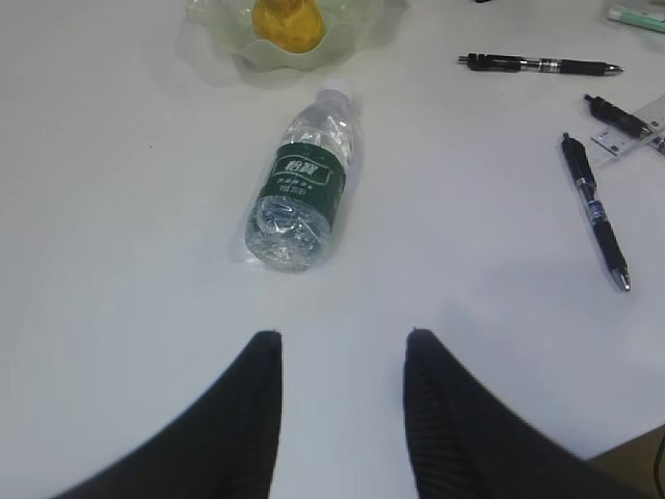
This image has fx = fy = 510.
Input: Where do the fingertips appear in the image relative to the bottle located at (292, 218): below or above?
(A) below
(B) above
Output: (A)
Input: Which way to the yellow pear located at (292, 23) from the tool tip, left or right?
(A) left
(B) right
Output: (A)
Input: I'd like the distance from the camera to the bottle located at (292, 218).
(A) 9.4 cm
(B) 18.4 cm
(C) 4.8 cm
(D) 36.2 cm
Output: (D)
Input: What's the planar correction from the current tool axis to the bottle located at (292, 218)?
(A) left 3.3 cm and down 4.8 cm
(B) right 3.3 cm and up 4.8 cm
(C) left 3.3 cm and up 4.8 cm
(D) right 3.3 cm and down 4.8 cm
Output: (A)
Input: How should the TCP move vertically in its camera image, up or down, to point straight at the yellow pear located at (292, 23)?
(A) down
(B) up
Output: (B)
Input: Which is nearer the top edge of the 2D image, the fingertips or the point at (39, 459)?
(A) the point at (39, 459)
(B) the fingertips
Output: (B)
